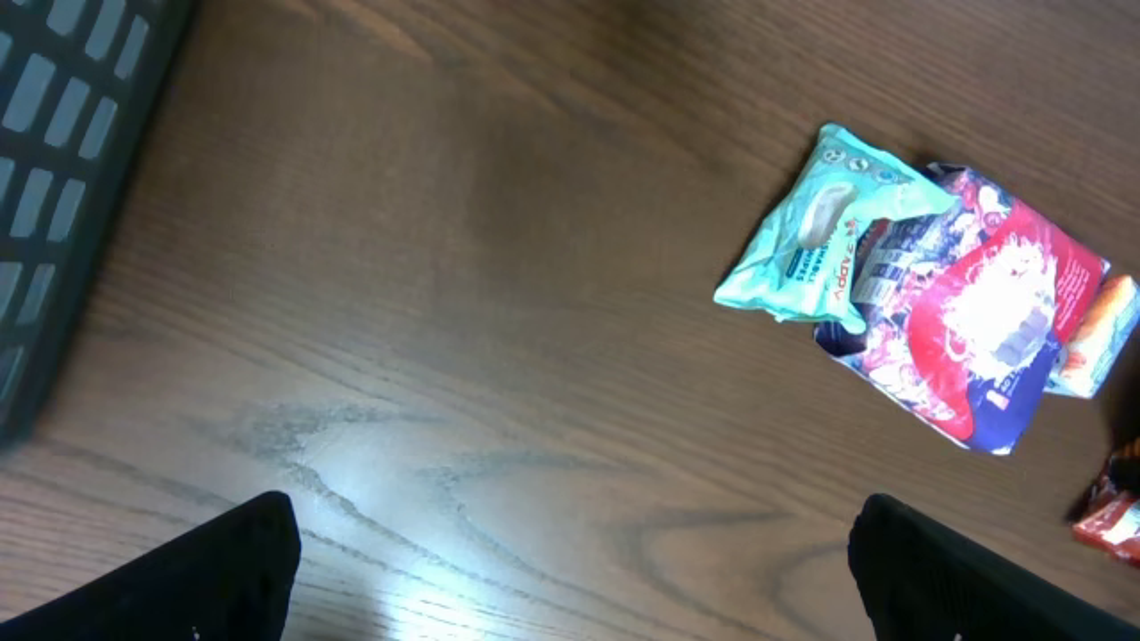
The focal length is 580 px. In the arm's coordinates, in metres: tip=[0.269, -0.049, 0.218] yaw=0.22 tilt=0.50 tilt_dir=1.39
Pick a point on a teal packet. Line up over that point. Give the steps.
Teal packet: pixel (789, 278)
Spot straight below the gripper: (485, 382)
Offset right in the picture ≈ 0.163 m
Offset up in the picture ≈ 0.058 m
Picture right, in the arm's axes = (cos(yaw), sin(yaw)) = (cos(0.22), sin(0.22)) = (0.976, 0.218)
Picture up, in the arm's axes = (-sin(yaw), cos(yaw)) = (-0.218, 0.976)
Move = offset right × picture right + offset up × picture up = 0.163 × (0.976, 0.218) + 0.058 × (-0.218, 0.976) = (0.146, 0.092) m
New position = tip + move = (0.269, -0.049) + (0.146, 0.092) = (0.415, 0.043) m
Distance to move = √(0.146² + 0.092²) = 0.173 m
Lined up before the move (within 0.02 m)? 0.173 ≥ 0.02, so no
